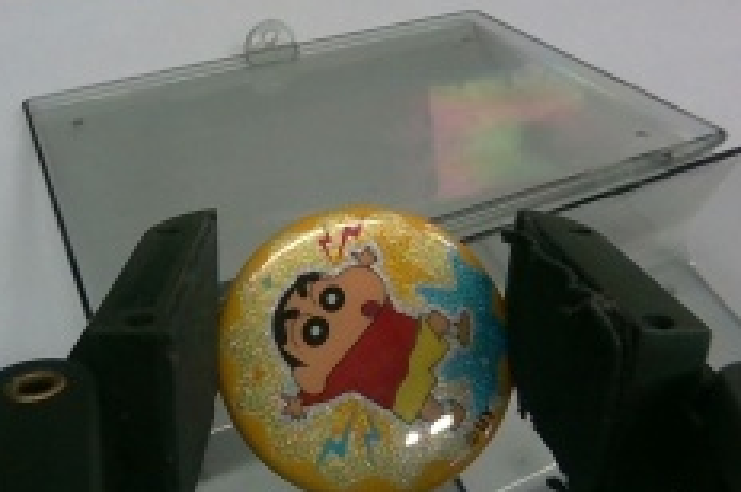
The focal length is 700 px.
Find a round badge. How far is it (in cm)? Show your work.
Location: (362, 333)
Edge pixels: (221, 356), (503, 356)
Size in pixels = 503 - 221 = 282 px
True size ≈ 3.6 cm
Depth = focal length × true size / size in pixels = 700 × 3.6 / 282 = 8.9 cm
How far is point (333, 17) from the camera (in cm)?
28.6
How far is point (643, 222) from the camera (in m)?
0.222
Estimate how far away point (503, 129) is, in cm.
25.4
